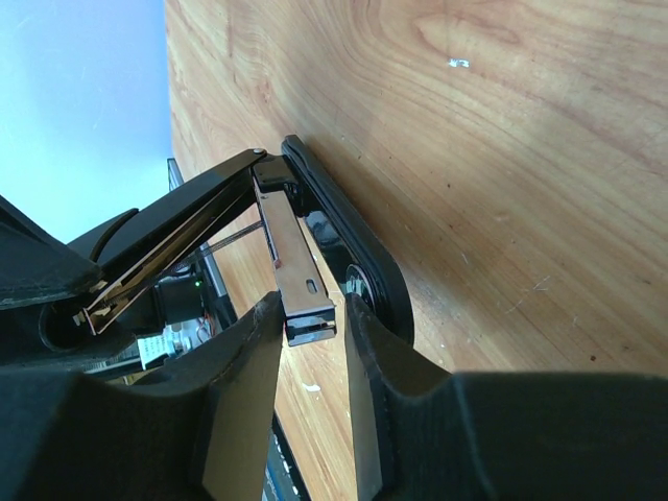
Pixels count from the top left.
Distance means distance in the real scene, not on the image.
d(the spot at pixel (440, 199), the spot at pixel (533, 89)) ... 5 centimetres
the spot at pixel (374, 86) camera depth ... 18 centimetres
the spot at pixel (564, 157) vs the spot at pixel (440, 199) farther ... the spot at pixel (440, 199)
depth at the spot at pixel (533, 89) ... 11 centimetres
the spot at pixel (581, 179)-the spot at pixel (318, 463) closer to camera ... the spot at pixel (581, 179)
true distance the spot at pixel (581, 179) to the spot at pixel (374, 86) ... 10 centimetres
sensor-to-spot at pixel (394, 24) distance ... 16 centimetres
